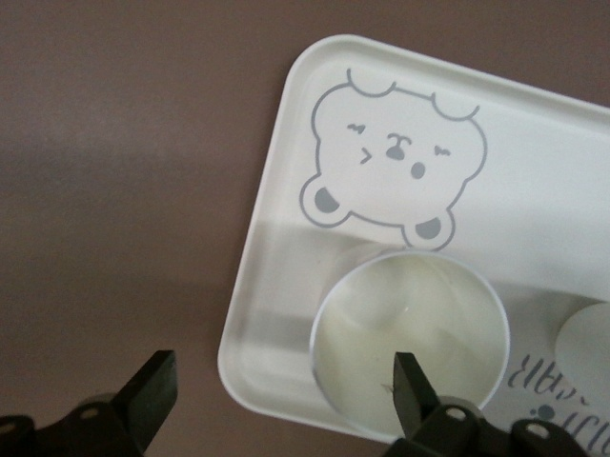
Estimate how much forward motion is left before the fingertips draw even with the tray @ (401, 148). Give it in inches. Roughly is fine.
I'd say 2 in.
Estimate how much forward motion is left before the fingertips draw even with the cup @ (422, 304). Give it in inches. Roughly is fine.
I'd say 2 in.
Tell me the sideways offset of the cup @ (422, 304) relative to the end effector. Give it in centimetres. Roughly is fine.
8 cm right to line up with the cup @ (422, 304).
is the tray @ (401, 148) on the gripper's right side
Yes
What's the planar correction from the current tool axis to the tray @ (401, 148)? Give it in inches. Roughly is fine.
The in-plane displacement from the gripper axis to the tray @ (401, 148) amounts to 3 in right and 4 in up.
